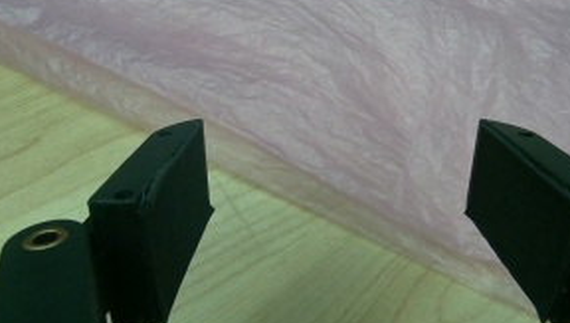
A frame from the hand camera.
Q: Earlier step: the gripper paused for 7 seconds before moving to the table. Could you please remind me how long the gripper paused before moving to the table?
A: 7 seconds
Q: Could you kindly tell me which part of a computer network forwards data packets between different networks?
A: A router
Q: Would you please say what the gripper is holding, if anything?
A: The gripper isn't holding anything, as there is nothing between its open fingers.
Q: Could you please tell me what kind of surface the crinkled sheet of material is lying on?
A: A light wood-grain surface
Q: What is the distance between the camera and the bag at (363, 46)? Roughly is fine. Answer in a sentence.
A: The distance between the lens and the bag at (363, 46) is 7 in.
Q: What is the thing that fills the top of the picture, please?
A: Thin, crinkled, pinkish plastic
